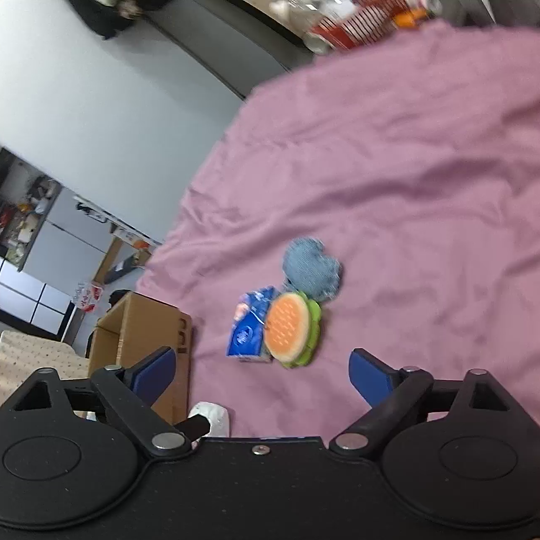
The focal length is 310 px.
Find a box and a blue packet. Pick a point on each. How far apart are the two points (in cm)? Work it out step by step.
Box: pixel (139, 324), depth ≈ 34.0 cm
Blue packet: pixel (246, 344), depth ≈ 28.3 cm
Difference across the image ≈ 12.8 cm
Depth difference = 34.0 - 28.3 = 5.7 cm
Straight-line distance = √(difference across the image² + depth difference²) = √(12.8² + 5.7²) = 14.0 cm
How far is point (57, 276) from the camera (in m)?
2.208
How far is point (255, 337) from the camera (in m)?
0.276
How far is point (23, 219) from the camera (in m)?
2.090
